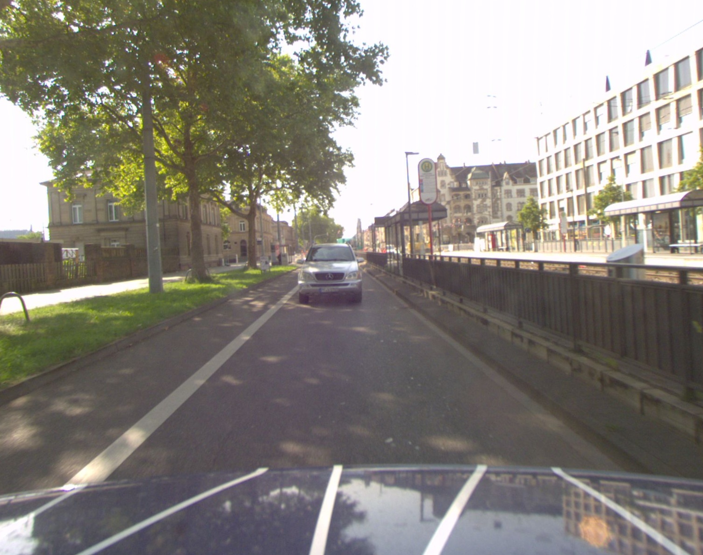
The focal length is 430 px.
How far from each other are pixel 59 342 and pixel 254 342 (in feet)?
12.2

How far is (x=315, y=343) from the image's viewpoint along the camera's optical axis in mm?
7567

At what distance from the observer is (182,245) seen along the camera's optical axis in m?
42.2

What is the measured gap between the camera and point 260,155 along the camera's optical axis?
25.4 meters

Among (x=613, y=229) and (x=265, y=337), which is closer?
(x=265, y=337)

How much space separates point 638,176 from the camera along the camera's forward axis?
164ft

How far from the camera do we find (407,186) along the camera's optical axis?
15179 mm

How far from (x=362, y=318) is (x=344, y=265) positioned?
2485mm

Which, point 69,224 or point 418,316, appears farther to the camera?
point 69,224

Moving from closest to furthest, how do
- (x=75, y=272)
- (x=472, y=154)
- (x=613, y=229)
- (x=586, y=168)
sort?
(x=472, y=154) → (x=75, y=272) → (x=586, y=168) → (x=613, y=229)

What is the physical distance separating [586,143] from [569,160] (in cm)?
517

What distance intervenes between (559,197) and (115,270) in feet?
210

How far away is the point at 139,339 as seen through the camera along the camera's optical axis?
7795 mm

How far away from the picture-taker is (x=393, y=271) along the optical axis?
19518 mm

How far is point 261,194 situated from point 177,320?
27.9 metres

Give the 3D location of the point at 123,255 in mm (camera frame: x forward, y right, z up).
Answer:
(30779, -16859, 1628)

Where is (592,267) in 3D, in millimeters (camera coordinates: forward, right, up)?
(21092, 11707, 514)

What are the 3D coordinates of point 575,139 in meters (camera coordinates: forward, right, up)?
(62.51, 32.73, 20.24)

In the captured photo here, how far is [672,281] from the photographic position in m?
14.3

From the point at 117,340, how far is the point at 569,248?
108 feet

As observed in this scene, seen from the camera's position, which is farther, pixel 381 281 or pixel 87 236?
pixel 87 236

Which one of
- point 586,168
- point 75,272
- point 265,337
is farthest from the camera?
point 586,168

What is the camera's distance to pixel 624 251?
993 inches
